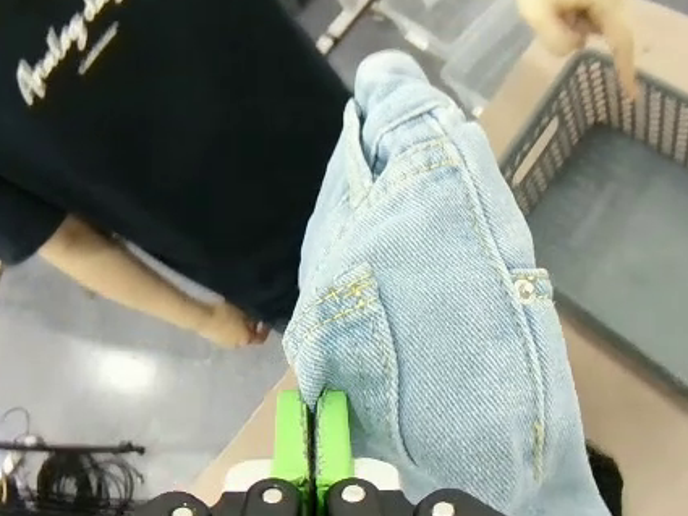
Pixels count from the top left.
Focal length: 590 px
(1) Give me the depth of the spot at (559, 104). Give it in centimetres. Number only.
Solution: 54.8
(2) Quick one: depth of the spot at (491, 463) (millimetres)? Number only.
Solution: 142
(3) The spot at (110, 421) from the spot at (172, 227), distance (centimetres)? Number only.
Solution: 160.2
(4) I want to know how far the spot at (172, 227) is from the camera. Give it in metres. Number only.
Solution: 0.616
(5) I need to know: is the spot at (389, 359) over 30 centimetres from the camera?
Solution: No
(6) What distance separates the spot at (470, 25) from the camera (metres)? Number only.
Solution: 1.768
